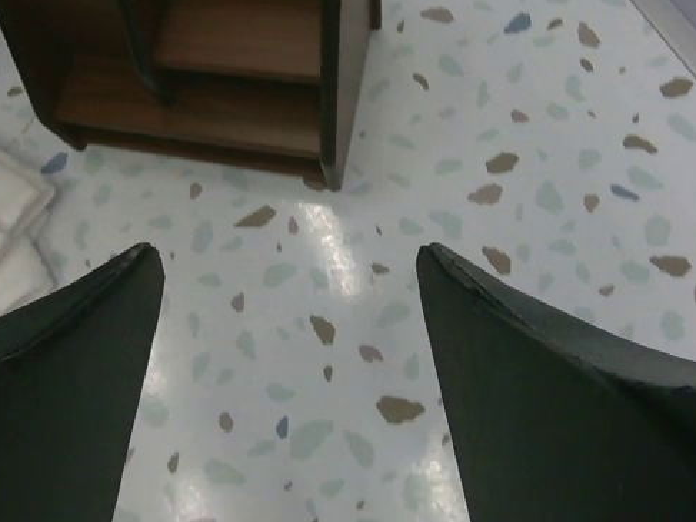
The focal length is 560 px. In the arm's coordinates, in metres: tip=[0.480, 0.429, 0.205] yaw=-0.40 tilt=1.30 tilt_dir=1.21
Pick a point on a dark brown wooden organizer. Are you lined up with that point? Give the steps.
Dark brown wooden organizer: at (197, 33)
Spot straight below the gripper: (329, 352)
Offset right in the image ≈ -0.061 m
Offset up in the image ≈ 0.152 m
Image right, in the arm's axes = (cos(yaw), sin(yaw)) = (cos(-0.40), sin(-0.40)) = (0.921, -0.389)
Image up, in the arm's axes = (-sin(yaw), cos(yaw)) = (0.389, 0.921)
Move = offset right × image right + offset up × image up = -0.061 × (0.921, -0.389) + 0.152 × (0.389, 0.921) = (0.003, 0.164) m
Goal = tip + move = (0.480, 0.429) + (0.003, 0.164) = (0.483, 0.593) m
Distance to move = √(0.003² + 0.164²) = 0.164 m
Lined up (within 0.02 m)? 0.164 ≥ 0.02, so no
